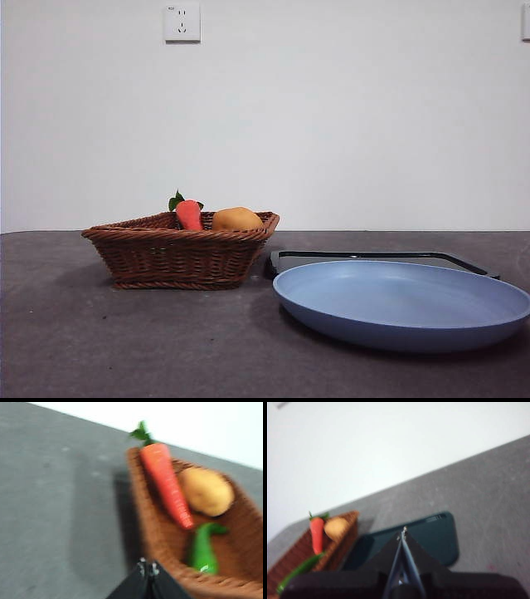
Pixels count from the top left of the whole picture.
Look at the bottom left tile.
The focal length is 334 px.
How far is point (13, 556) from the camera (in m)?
0.313
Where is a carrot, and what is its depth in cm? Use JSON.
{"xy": [166, 482], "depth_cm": 46.4}
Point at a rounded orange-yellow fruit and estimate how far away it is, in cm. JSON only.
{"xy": [206, 491], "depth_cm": 48.5}
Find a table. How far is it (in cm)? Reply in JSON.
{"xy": [4, 497], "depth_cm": 38.6}
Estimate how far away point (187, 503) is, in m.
0.506
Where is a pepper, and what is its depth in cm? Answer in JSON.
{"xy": [203, 547], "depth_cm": 37.5}
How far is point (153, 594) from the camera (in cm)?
10.6
